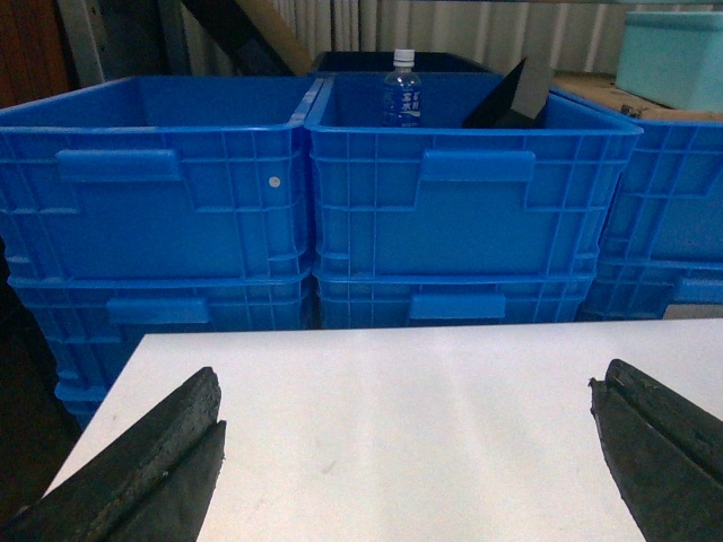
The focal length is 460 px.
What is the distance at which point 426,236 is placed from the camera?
0.47 m

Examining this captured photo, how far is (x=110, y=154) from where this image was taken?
1.286ft

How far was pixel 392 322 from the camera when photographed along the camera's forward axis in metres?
0.52

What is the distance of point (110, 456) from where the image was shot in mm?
73

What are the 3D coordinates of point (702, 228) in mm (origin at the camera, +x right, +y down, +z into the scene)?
(373, -59, 509)

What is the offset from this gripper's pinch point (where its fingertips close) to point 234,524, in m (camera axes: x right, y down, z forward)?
(-0.101, 0.143, 0.205)

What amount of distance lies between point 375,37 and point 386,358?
1683 millimetres

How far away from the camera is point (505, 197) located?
0.45 m

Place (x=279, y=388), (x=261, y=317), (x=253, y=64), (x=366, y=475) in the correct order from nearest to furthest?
(x=366, y=475) < (x=279, y=388) < (x=261, y=317) < (x=253, y=64)

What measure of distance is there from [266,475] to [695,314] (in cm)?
53.9

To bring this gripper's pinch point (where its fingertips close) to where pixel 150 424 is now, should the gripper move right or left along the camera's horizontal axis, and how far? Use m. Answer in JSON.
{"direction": "left", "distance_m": 0.047}

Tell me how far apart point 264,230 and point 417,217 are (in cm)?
15.1

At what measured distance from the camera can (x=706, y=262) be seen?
1.735 feet

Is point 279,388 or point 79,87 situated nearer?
point 279,388

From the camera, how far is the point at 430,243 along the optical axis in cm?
47.1

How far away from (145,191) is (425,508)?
36.0cm

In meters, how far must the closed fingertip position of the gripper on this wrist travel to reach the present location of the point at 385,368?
0.35

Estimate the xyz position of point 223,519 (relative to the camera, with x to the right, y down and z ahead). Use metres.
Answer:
(-0.101, 0.164, 0.309)

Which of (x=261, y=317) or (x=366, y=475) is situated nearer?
(x=366, y=475)

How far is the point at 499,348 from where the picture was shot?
470 mm

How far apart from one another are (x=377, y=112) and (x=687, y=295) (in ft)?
1.75

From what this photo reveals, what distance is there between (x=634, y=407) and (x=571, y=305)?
0.47 metres

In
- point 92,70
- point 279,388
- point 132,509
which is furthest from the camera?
point 92,70

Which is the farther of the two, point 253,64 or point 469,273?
point 253,64

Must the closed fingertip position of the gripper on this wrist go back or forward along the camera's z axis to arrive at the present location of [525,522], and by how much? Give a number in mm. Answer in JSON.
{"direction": "forward", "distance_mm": 208}

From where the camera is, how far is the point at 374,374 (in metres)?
0.44

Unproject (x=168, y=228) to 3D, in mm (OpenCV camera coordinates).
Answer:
(-196, -50, 440)
